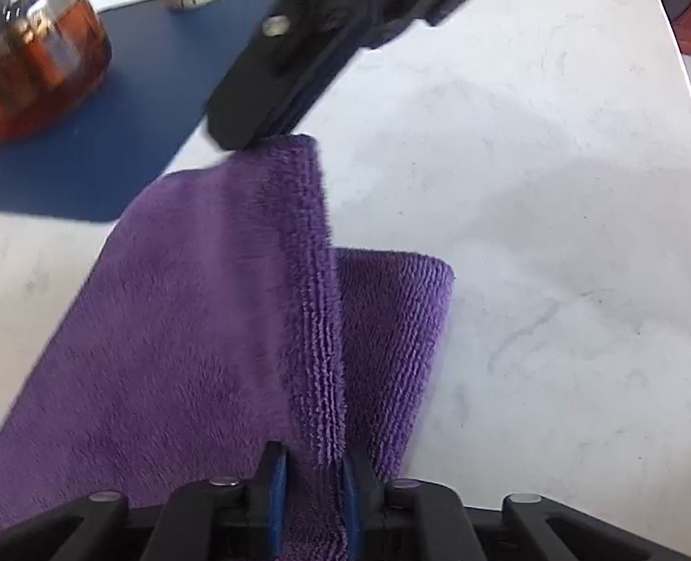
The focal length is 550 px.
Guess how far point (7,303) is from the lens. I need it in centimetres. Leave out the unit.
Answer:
23.3
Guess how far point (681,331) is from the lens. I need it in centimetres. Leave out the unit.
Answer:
16.8
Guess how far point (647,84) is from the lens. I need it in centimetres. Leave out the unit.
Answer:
26.0
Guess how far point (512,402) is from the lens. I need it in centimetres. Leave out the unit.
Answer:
16.3
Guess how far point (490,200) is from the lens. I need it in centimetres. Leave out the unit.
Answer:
22.0
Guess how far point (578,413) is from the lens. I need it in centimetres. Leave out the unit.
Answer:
15.7
